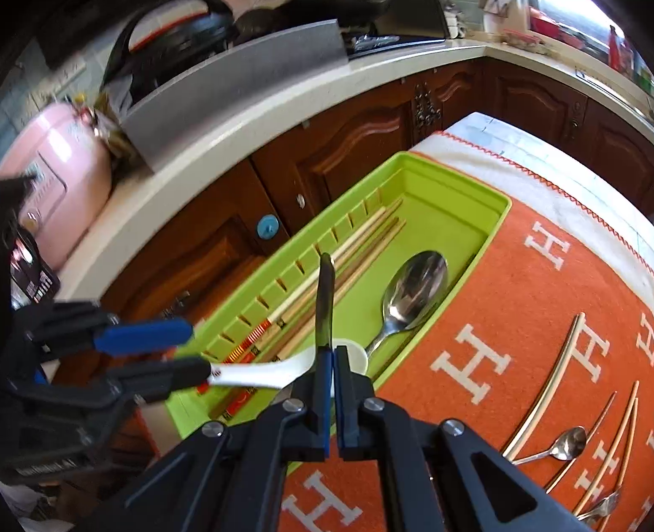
Operator: How far off is the spot at pixel 453,278 from whoever took this picture in centimeters?
Robot: ~19.0 cm
Operator: what is distance of the spot at pixel 297,290 to the camera
Use centimeters.
Robot: ~21.3 cm
Operator: which of the spot at pixel 358,359 and the spot at pixel 212,123 does the camera see from farther away
Robot: the spot at pixel 212,123
Operator: Order the spot at pixel 147,120 and the spot at pixel 483,115 by distance to the camera: which is closest?
Robot: the spot at pixel 147,120
Operator: Where along the depth axis is the spot at pixel 465,123, counting from the camera in centimeters?
Robot: ~33.2 cm
Operator: What's the length of the vector from the spot at pixel 465,123 to the spot at pixel 483,115 in centimeters?
Robot: ~7.4 cm
Operator: how far is the spot at pixel 212,123 from the spot at pixel 453,278 in real life
Use centimeters.
Robot: ~32.0 cm
